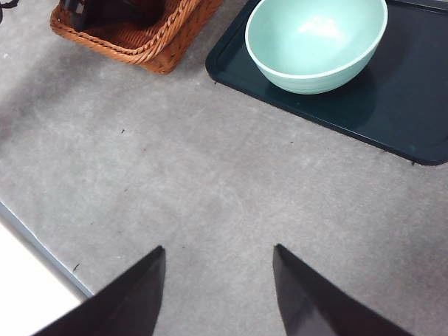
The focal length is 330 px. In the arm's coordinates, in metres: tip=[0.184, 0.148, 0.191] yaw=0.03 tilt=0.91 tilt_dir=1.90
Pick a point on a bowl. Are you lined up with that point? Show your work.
Bowl: pixel (309, 46)
Going straight down, the gripper lands at: (291, 307)
Gap right in the image ≈ 0.046 m
Gap up in the image ≈ 0.252 m
Image right, in the arm's axes = (cos(yaw), sin(yaw)) = (cos(0.03), sin(0.03)) = (1.000, 0.030)
Image up, in the arm's axes = (-sin(yaw), cos(yaw)) = (-0.030, 1.000)
Move = gap right × image right + gap up × image up = 0.046 × (1.000, 0.030) + 0.252 × (-0.030, 1.000) = (0.038, 0.253) m
Target = tip + move = (0.184, 0.148) + (0.038, 0.253) = (0.222, 0.401) m
Length of the move = √(0.038² + 0.253²) = 0.256 m
Lined up (within 0.02 m)? 0.256 ≥ 0.02, so no
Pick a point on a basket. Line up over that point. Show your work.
Basket: pixel (156, 47)
Going straight down, the gripper lands at: (291, 307)
Gap right in the image ≈ -0.102 m
Gap up in the image ≈ 0.244 m
Image right, in the arm's axes = (cos(yaw), sin(yaw)) = (cos(0.03), sin(0.03)) = (1.000, 0.030)
Image up, in the arm's axes = (-sin(yaw), cos(yaw)) = (-0.030, 1.000)
Move = gap right × image right + gap up × image up = -0.102 × (1.000, 0.030) + 0.244 × (-0.030, 1.000) = (-0.109, 0.241) m
Target = tip + move = (0.184, 0.148) + (-0.109, 0.241) = (0.075, 0.389) m
Length of the move = √((-0.109)² + 0.241²) = 0.265 m
Lined up already (within 0.02 m)? 0.265 ≥ 0.02, so no
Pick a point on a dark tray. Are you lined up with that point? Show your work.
Dark tray: pixel (393, 107)
Going straight down, the gripper lands at: (291, 307)
Gap right in the image ≈ 0.107 m
Gap up in the image ≈ 0.165 m
Image right, in the arm's axes = (cos(yaw), sin(yaw)) = (cos(0.03), sin(0.03)) = (1.000, 0.030)
Image up, in the arm's axes = (-sin(yaw), cos(yaw)) = (-0.030, 1.000)
Move = gap right × image right + gap up × image up = 0.107 × (1.000, 0.030) + 0.165 × (-0.030, 1.000) = (0.102, 0.168) m
Target = tip + move = (0.184, 0.148) + (0.102, 0.168) = (0.286, 0.316) m
Length of the move = √(0.102² + 0.168²) = 0.197 m
Lined up (within 0.02 m)? 0.197 ≥ 0.02, so no
